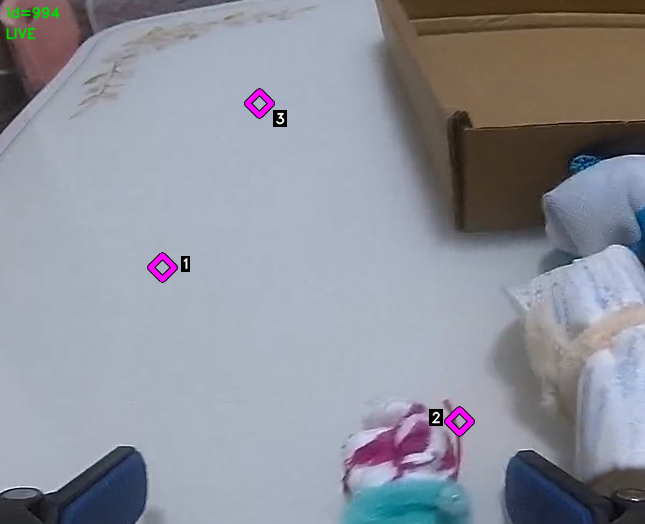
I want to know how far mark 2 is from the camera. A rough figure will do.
roughly 173 millimetres
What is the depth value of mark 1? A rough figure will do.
roughly 248 millimetres
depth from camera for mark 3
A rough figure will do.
roughly 354 millimetres
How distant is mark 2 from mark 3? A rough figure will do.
roughly 242 millimetres
